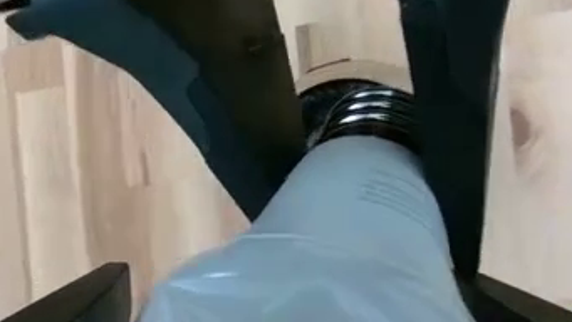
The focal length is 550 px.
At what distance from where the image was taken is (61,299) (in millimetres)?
80

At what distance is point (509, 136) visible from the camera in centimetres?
35.6

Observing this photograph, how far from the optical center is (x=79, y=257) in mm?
392

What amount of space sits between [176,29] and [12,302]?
0.36m

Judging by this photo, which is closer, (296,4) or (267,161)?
(267,161)

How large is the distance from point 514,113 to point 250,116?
0.891ft

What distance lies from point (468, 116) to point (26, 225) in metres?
0.38

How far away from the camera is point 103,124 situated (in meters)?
0.39

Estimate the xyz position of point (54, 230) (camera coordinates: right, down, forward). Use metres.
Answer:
(-0.177, 0.053, 0.396)

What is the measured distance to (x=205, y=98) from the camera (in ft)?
0.41

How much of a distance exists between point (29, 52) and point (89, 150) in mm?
92

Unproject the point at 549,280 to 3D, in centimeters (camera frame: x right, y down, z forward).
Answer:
(16.2, 7.5, 34.5)

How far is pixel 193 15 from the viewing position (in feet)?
0.41

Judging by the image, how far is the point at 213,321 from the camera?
0.07 metres

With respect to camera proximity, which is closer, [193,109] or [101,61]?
[193,109]

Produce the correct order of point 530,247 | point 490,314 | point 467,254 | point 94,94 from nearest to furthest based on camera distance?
point 490,314
point 467,254
point 530,247
point 94,94

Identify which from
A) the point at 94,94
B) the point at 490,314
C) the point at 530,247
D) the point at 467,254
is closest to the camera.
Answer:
the point at 490,314

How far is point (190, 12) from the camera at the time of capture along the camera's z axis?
0.13 meters

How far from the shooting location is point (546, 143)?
35.2 cm

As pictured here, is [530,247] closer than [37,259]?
Yes

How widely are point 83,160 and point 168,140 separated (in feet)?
0.23

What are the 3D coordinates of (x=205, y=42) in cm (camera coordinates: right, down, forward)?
(-1.9, -2.8, 12.7)
